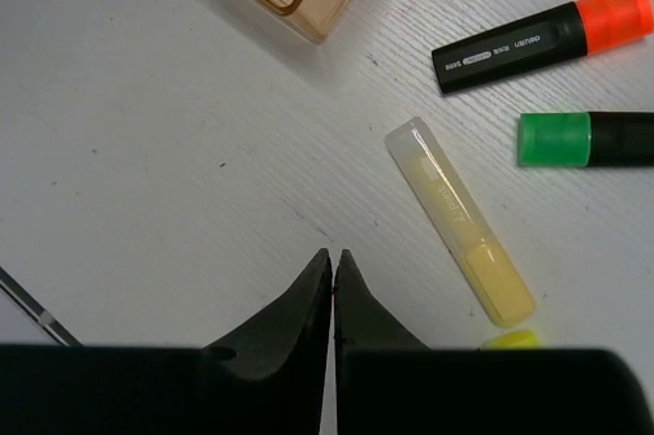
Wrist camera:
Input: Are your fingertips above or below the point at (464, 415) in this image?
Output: above
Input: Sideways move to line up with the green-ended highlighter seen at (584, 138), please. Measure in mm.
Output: 116 millimetres right
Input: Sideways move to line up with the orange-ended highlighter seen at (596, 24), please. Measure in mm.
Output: 120 millimetres right
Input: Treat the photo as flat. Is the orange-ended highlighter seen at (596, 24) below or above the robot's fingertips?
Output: above
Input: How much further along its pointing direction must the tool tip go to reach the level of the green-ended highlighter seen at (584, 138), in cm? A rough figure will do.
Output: 10 centimetres
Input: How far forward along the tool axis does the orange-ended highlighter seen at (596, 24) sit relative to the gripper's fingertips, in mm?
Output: 138 millimetres
